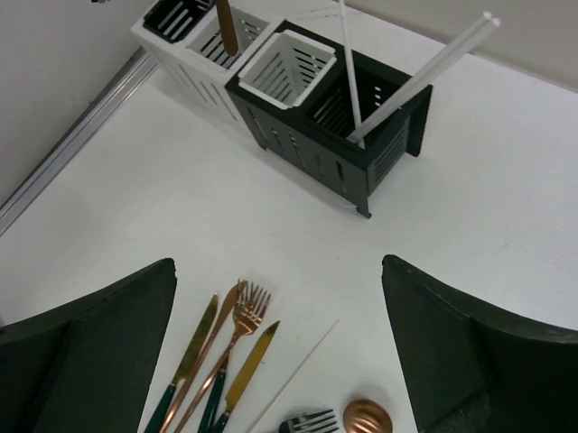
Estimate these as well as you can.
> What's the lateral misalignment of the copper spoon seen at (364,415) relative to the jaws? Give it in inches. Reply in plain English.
That's 3.0in to the right.
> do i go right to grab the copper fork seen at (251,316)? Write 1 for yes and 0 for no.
0
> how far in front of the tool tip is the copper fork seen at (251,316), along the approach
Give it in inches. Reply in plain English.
That'd be 4.1in.
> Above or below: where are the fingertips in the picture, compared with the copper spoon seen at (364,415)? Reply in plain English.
In the picture, the fingertips are above the copper spoon seen at (364,415).
